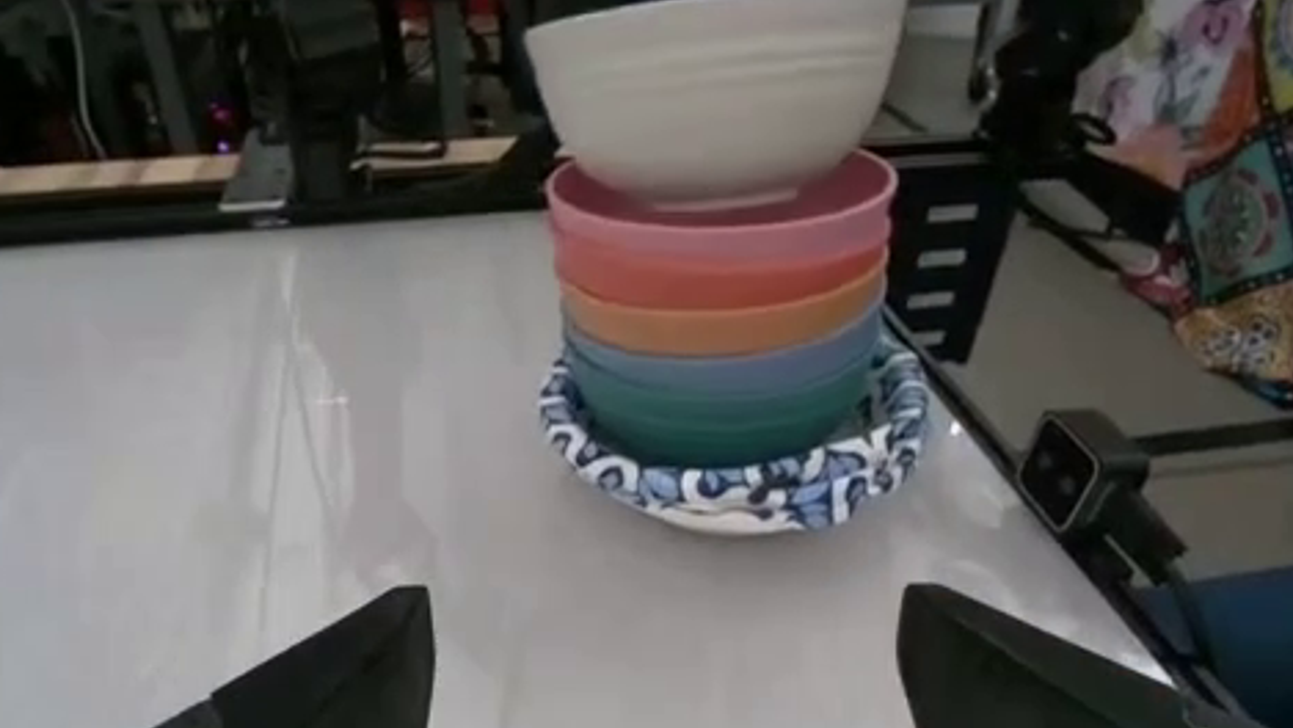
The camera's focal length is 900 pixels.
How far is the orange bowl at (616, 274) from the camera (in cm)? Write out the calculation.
Actual span: about 12.6 cm
Edge pixels: (556, 265), (847, 282)
Span in the image = sqrt((847 - 556)^2 + (282 - 265)^2) = 291 px
Depth = focal length * actual span / span in the image = 900 * 12.6 / 291 = 39.0 cm
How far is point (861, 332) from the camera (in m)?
0.38
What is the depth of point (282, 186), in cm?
73.6
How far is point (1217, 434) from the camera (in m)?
2.13
